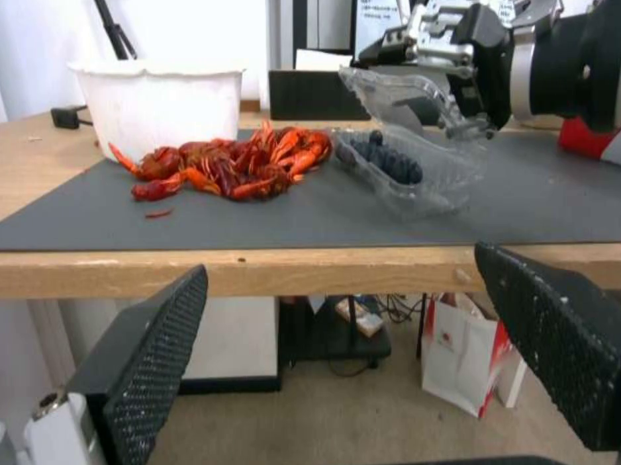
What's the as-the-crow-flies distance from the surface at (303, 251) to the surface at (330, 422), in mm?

929 mm

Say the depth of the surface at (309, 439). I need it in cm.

101.7 cm

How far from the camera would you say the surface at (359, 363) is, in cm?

125.9 cm

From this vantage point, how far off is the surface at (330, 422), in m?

1.062 m

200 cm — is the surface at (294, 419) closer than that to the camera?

yes

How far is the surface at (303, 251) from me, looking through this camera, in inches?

10.2 in

